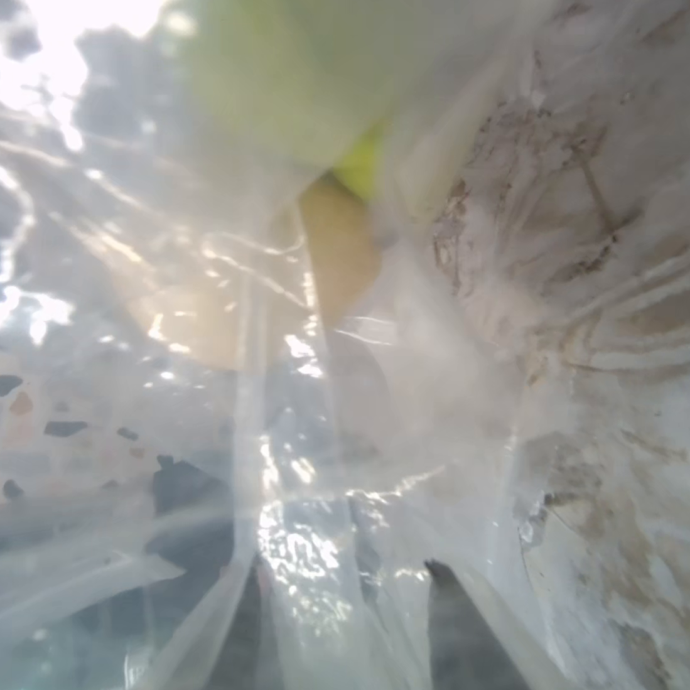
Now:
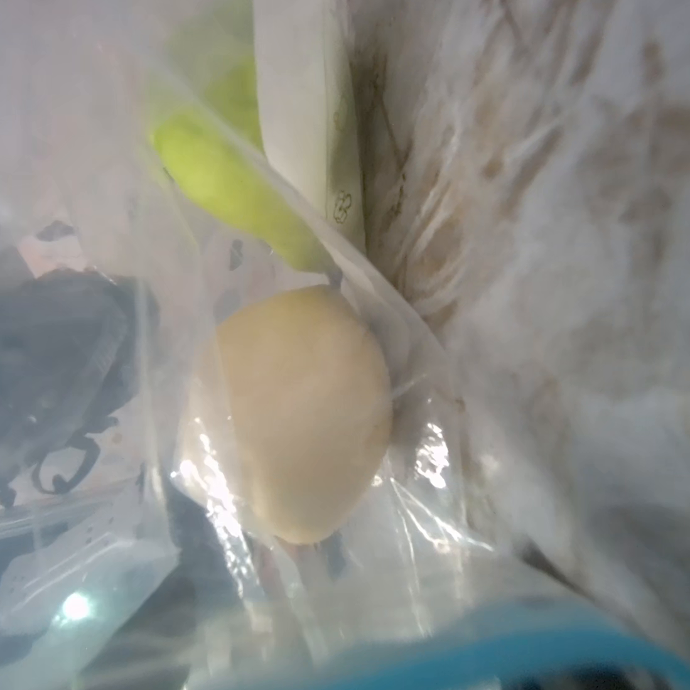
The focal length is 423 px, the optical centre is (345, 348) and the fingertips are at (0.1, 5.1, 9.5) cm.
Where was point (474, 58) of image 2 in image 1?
out of view
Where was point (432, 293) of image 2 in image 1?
[649, 350]
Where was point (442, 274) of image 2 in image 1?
[672, 335]
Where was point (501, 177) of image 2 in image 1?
out of view
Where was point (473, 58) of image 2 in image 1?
out of view
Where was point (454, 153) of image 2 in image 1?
out of view
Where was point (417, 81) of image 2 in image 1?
[666, 161]
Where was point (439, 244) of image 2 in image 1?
[674, 308]
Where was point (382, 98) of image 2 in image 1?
[588, 163]
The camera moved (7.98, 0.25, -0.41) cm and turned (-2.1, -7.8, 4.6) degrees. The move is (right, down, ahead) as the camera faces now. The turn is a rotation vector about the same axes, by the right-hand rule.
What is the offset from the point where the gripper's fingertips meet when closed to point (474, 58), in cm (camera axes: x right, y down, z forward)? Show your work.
In image 1: out of view, so can't triangulate
Estimated depth ≈ 8.1 cm
Right of the camera ≈ 2.5 cm
Down from the camera ≈ -5.2 cm
Offset = (right, down, depth) − fingertips = (2.5, -5.2, 8.1) − (0.1, 5.1, 9.5) = (2.4, -10.3, -1.4) cm
Between the fingers? no
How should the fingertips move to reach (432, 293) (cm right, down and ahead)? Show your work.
In image 1: (649, 350)
Lens distortion: small
Corrected for the turn = (649, 350) rotated by (2.1, 7.8, -4.6) degrees = (745, 304)
Shift in x = 745 − 432 = 313 px
Pixels from centre = 745 − 345 = 400 px
Depth = (focal length × move right − pixels from centre × move ahead) / shift = (423 × 7.98 − 400 × (-0.41)) / 313 = (3375.54 − (-164)) / 313 = 3539.54 / 313 = 11.3 cm
Right of the camera = (x − centre x) × depth / focal length = (432 − 345) × 11.3 / 423 = 2.3 cm
Down from the camera = (y − centre y) × depth / focal length = (293 − 348) × 11.3 / 423 = -1.5 cm
Offset = (right, down, depth) − fingertips = (2.3, -1.5, 11.3) − (0.1, 5.1, 9.5) = (2.2, -6.6, 1.8) cm
Between the fingers? no
